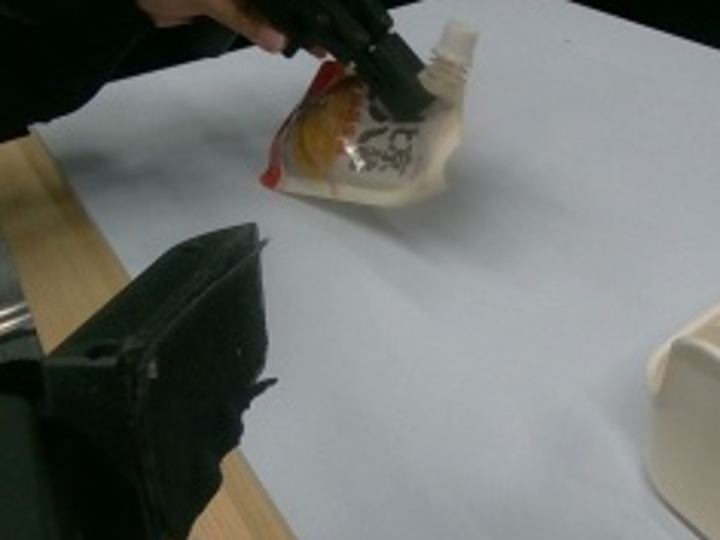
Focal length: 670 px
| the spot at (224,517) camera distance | 25.1 centimeters |
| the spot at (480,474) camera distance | 24.9 centimeters |
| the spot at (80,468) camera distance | 6.9 centimeters |
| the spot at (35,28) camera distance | 35.7 centimeters |
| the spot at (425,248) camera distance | 35.9 centimeters |
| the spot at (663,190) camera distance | 37.7 centimeters |
